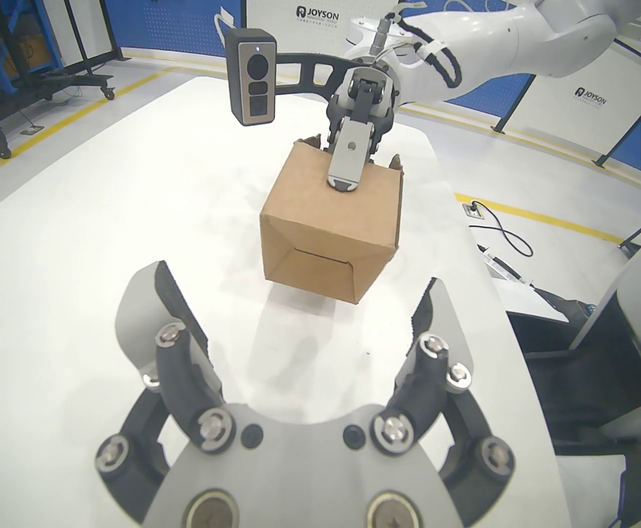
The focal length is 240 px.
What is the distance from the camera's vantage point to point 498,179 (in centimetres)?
189.4

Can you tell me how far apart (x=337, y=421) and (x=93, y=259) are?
269 millimetres

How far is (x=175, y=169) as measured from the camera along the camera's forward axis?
1.071 ft

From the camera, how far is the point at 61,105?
5.522 feet

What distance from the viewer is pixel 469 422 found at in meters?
0.067

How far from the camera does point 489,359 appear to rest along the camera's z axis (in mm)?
227

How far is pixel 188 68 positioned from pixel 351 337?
3.587m

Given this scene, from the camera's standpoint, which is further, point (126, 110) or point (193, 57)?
point (193, 57)

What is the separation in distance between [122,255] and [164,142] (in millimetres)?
232

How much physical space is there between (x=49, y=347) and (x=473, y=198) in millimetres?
2078

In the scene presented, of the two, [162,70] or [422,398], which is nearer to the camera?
[422,398]

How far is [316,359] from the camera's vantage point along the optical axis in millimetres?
200

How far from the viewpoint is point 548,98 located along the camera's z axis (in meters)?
2.456

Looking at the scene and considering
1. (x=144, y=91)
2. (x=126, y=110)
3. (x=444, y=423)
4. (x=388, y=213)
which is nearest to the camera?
(x=388, y=213)

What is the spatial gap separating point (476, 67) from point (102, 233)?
45.2cm

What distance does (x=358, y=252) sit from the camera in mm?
143

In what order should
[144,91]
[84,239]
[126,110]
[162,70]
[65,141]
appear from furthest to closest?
1. [162,70]
2. [144,91]
3. [126,110]
4. [65,141]
5. [84,239]

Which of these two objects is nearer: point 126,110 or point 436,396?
point 436,396

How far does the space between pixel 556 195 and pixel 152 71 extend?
406.4cm

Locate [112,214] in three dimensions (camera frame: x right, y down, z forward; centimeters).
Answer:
(-21.5, -6.0, 25.7)

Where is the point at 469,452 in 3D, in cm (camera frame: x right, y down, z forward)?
(4.5, 5.1, 6.2)

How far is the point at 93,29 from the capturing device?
2125 millimetres

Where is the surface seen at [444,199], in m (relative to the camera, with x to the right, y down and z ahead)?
(0.238, -0.119, 0.405)
